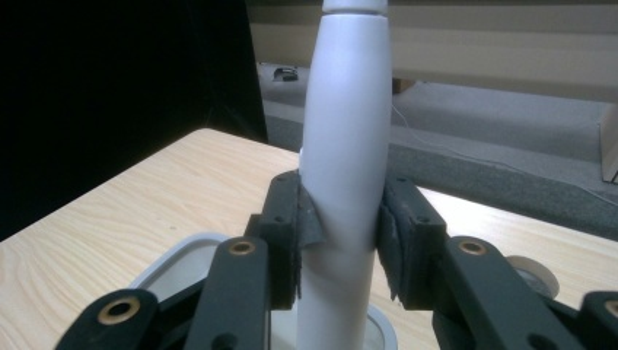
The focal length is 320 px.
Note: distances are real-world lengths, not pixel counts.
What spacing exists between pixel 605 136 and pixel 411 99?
37.16 inches

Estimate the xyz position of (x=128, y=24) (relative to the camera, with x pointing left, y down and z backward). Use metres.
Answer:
(0.493, -0.414, -0.863)

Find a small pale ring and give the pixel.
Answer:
[535, 274]

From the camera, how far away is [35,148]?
0.737 m

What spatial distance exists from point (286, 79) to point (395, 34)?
1.187 m

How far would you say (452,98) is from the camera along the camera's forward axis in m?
1.955

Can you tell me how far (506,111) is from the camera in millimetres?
1762

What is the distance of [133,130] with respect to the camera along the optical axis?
0.944 meters

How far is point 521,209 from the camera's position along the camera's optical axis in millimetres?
1205

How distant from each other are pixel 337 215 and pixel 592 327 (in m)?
0.057

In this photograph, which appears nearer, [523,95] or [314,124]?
[314,124]

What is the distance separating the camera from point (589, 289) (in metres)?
0.271

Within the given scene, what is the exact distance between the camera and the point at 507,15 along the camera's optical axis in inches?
44.29

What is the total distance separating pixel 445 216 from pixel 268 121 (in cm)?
163.7

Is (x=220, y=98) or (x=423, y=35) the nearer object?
(x=220, y=98)

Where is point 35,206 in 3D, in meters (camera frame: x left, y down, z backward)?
(0.663, 0.077, -0.764)

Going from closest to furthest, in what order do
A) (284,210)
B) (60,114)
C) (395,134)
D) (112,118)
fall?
(284,210)
(60,114)
(112,118)
(395,134)

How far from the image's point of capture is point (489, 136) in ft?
5.203
